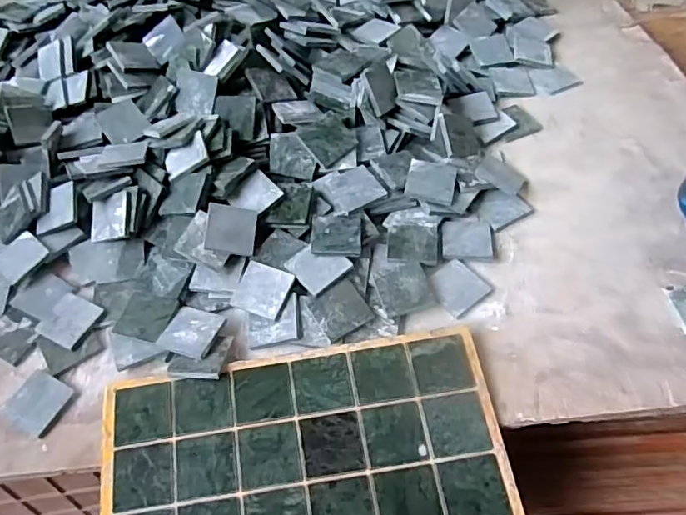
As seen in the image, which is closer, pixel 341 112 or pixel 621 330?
pixel 621 330

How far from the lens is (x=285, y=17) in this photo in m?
0.703

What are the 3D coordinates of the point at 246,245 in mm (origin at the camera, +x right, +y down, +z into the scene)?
(-96, -12, 551)

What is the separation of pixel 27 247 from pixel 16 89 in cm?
20.3

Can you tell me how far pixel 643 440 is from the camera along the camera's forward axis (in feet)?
1.867

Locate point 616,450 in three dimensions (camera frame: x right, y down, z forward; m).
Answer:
(0.271, 0.192, 0.558)

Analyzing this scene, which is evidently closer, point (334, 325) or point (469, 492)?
point (469, 492)

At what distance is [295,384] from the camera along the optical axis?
0.481 m

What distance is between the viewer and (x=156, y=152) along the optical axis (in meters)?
0.591

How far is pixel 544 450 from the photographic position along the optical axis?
1.786 feet

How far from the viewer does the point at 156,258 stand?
558 mm

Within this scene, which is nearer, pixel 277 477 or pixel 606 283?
pixel 277 477

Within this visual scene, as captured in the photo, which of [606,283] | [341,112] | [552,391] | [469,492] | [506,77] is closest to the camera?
[469,492]

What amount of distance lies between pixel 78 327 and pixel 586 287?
48.8 cm

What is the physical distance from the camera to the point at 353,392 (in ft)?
1.559

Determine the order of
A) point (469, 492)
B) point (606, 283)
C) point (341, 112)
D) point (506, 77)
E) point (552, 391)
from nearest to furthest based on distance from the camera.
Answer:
point (469, 492)
point (552, 391)
point (606, 283)
point (341, 112)
point (506, 77)

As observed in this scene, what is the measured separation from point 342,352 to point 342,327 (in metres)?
0.025

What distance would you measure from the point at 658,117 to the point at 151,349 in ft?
2.033

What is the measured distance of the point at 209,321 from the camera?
1.706 feet

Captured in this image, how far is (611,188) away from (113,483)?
1.852 ft

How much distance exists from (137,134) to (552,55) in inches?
20.50

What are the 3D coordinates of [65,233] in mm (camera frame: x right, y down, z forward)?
(-292, -25, 572)

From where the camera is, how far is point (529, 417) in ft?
1.539
